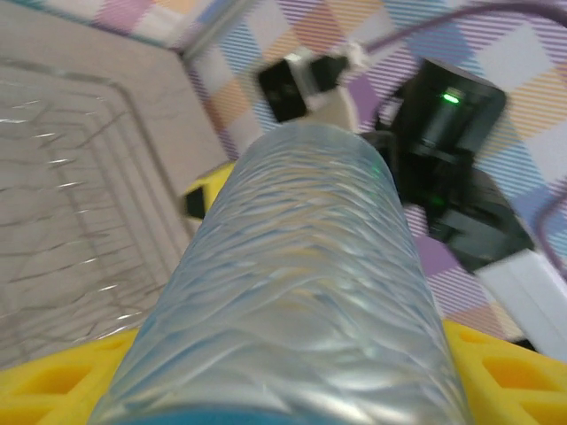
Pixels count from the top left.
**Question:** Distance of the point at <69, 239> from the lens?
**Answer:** About 0.435 metres.

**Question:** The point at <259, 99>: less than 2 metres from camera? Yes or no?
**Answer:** Yes.

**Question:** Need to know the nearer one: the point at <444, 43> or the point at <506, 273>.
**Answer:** The point at <506, 273>.

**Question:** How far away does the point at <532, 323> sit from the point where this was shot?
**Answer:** About 0.317 metres.

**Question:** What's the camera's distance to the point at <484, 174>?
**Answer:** About 0.300 metres.

